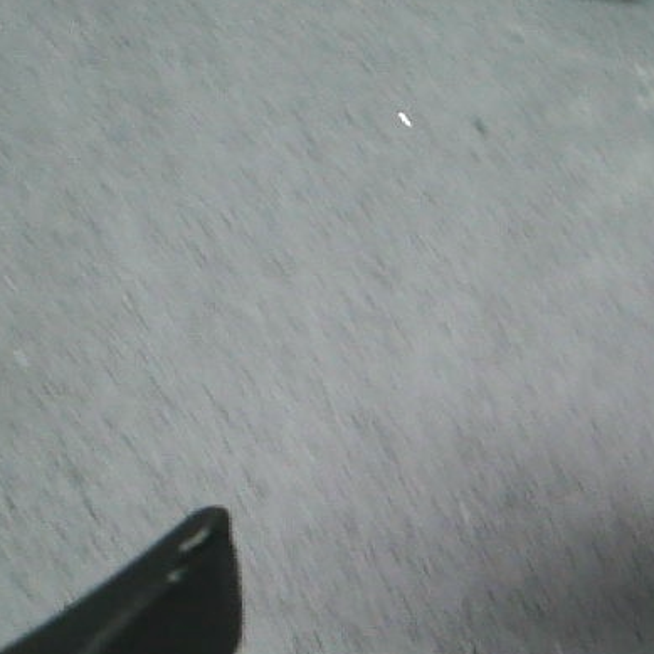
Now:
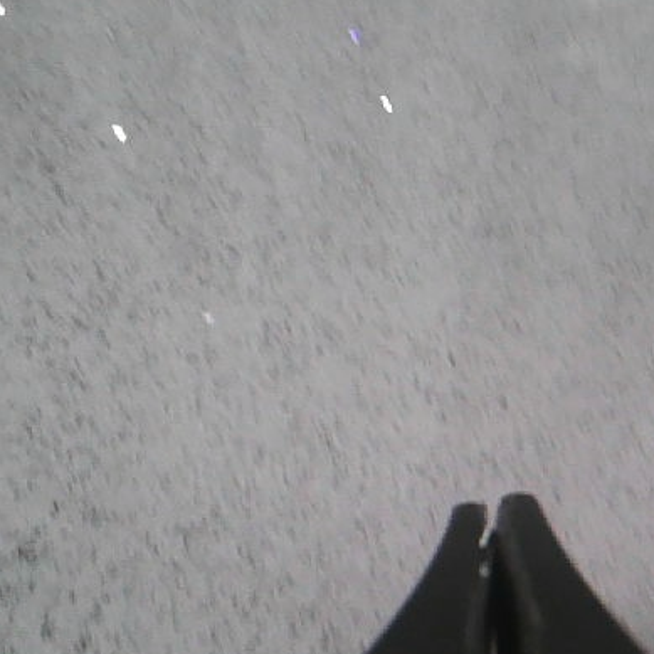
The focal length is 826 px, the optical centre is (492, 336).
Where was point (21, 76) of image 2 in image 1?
[35, 359]
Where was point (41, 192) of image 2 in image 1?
[71, 510]
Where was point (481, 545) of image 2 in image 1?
on the gripper
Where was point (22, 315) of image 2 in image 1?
out of view
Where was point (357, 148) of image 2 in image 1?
[379, 412]
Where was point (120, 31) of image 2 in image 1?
[130, 286]
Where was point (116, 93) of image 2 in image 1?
[134, 370]
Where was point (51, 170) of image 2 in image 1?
[78, 481]
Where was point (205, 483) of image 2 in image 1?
out of view
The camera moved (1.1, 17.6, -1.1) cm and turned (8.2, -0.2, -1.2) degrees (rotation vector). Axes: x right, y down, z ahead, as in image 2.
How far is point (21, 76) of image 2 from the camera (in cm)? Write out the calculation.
In image 1: (35, 359)
Lens distortion: small
Corrected for the turn = (35, 359) rotated by (-8.2, 0.2, 1.2) degrees = (31, 469)
Disparity in y = 469 - 76 = 393 px
Pixels from centre = 469 - 336 = 133 px
Depth = (focal length * move down - pixels from centre * move ahead) / disparity = (826 * 17.6 - 133 * (-1.1)) / 393 = (14537.6 - (-146.3)) / 393 = 14683.9 / 393 = 37.4 cm
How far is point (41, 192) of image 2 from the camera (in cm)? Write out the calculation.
In image 1: (71, 510)
Lens distortion: small
Corrected for the turn = (71, 510) rotated by (-8.2, 0.2, 1.2) degrees = (52, 628)
Disparity in y = 628 - 192 = 436 px
Pixels from centre = 628 - 336 = 292 px
Depth = (focal length * move down - pixels from centre * move ahead) / disparity = (826 * 17.6 - 292 * (-1.1)) / 436 = (14537.6 - (-321.2)) / 436 = 14858.8 / 436 = 34.1 cm
